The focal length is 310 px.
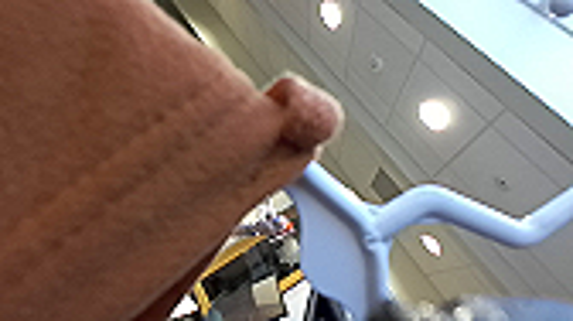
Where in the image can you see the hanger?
(359, 230)

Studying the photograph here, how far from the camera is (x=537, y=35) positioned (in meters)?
1.48

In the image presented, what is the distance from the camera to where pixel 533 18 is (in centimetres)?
151.2

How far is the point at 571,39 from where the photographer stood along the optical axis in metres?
1.46
